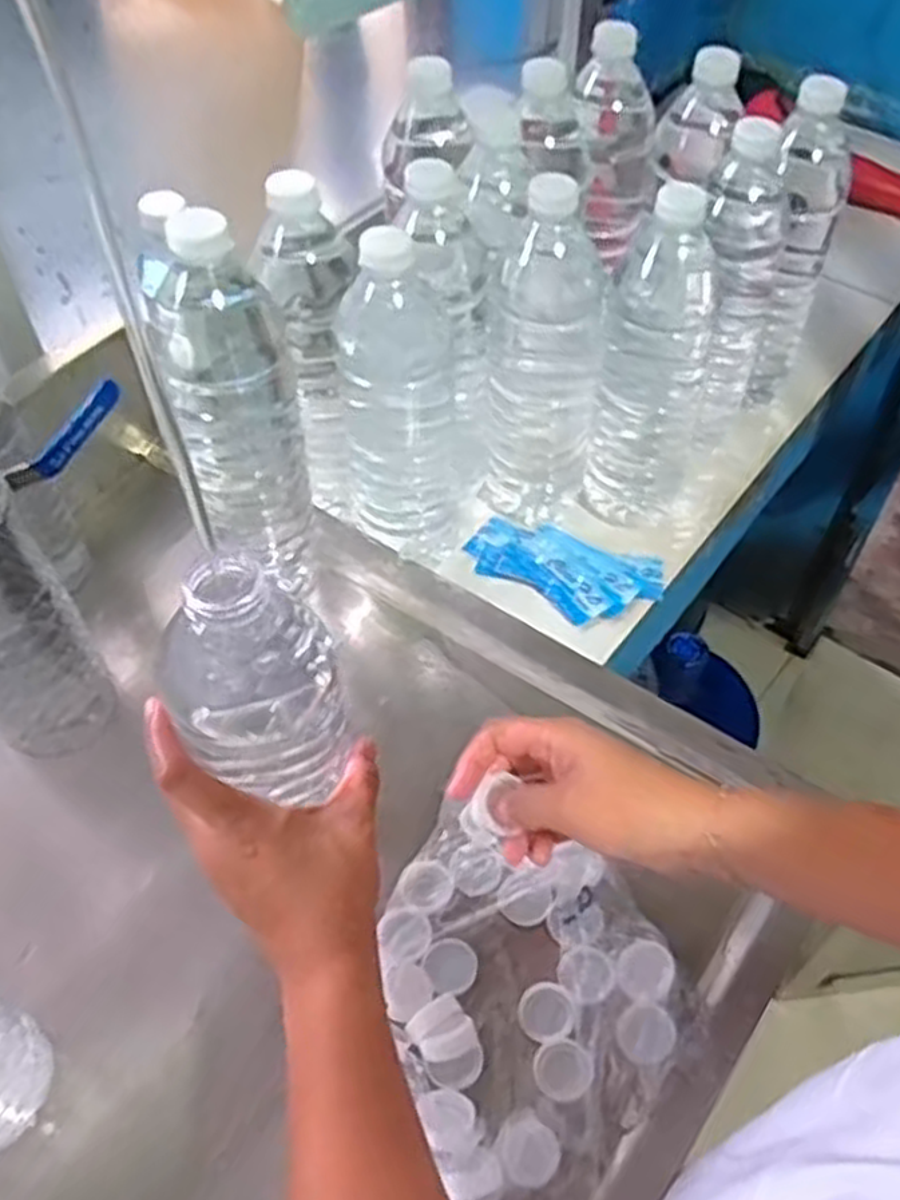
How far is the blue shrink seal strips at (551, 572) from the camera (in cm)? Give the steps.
Opposite edges: (468, 539), (656, 601)
Physical size ≈ 15.7 cm
Apparent size = √((656 - 468)² + (601 - 539)²) = 198 px
Focal length ≈ 940 px
Distance = focal length · physical size / apparent size = 940 · 15.7 / 198 = 74.5 cm
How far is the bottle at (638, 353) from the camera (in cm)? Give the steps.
Opposite edges: (682, 182), (625, 528)
Physical size ≈ 25.2 cm
Apparent size = √((682 - 625)² + (528 - 182)²) = 351 px
Distance = focal length · physical size / apparent size = 940 · 25.2 / 351 = 67.5 cm
